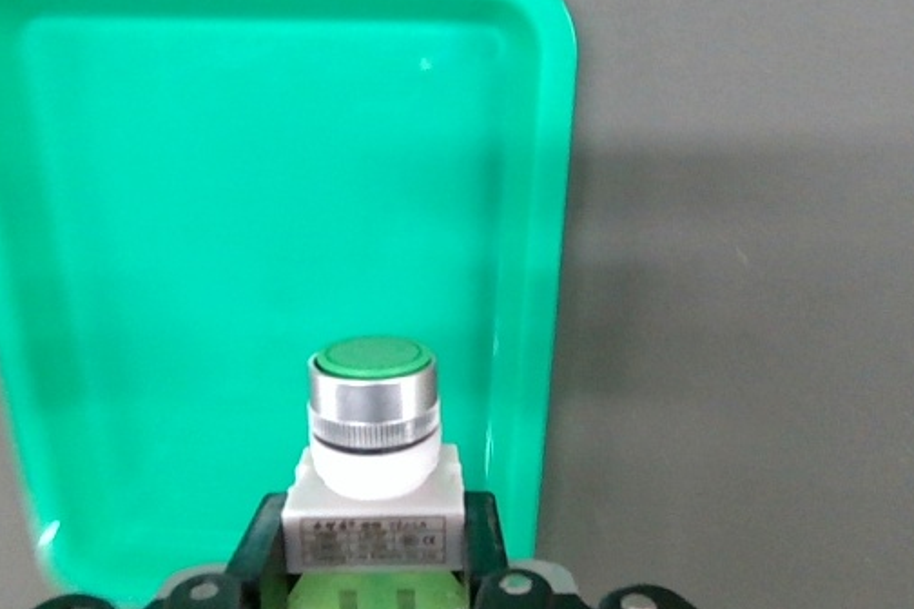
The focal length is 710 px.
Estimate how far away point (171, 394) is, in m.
0.373
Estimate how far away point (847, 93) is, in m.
0.300
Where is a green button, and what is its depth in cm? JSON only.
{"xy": [379, 357], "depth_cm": 14.7}
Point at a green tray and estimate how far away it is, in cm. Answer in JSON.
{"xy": [231, 164], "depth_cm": 32.6}
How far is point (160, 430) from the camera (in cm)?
38.2
